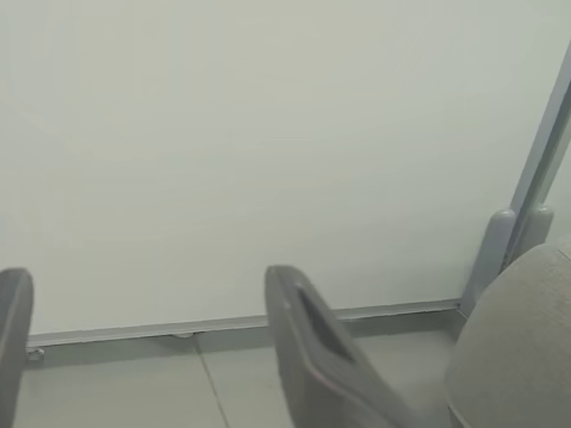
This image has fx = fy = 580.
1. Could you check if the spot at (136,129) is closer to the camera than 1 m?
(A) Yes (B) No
A
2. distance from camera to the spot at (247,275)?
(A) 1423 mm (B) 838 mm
B
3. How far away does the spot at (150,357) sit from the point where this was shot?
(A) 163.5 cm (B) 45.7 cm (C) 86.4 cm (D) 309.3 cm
C
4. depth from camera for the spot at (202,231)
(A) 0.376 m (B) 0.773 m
B
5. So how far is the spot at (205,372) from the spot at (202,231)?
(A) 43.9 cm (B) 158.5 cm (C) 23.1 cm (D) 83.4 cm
C
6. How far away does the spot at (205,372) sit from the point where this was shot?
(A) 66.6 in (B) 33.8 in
B
